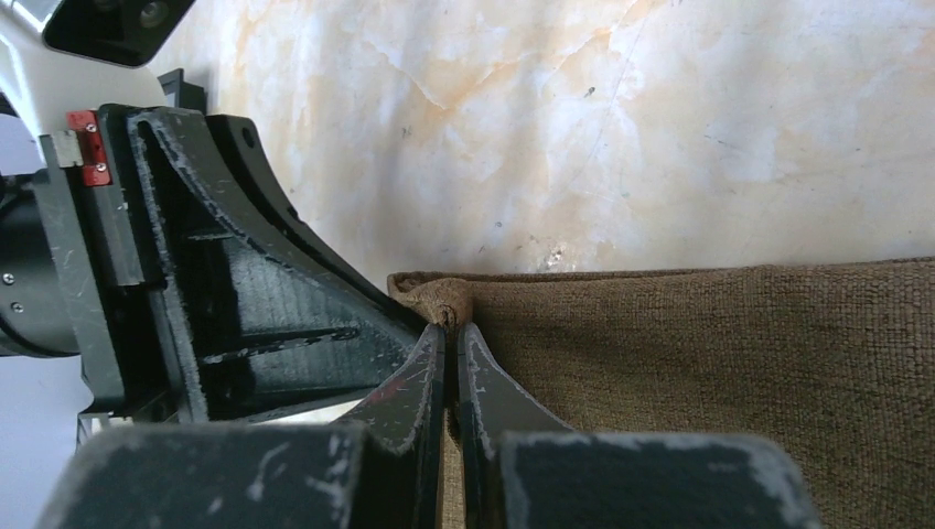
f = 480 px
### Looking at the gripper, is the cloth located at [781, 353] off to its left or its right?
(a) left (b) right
(b)

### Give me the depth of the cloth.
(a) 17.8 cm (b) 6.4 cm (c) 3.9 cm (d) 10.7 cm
(d)

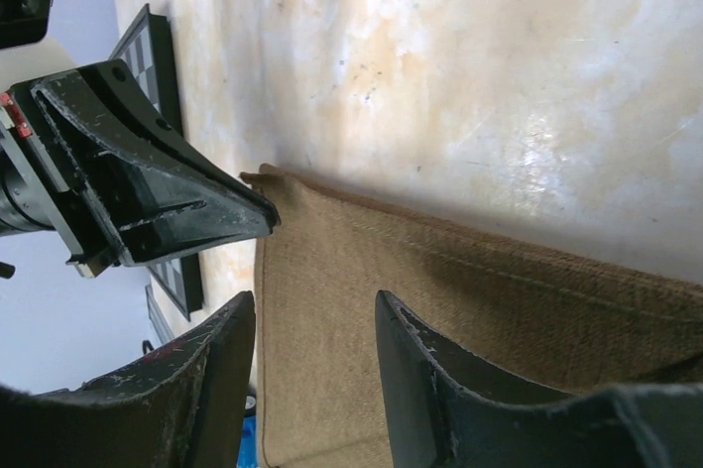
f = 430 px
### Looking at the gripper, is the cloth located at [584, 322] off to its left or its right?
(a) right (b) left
(a)

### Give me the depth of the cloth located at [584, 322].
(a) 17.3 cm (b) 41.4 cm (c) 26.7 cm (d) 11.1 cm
(d)

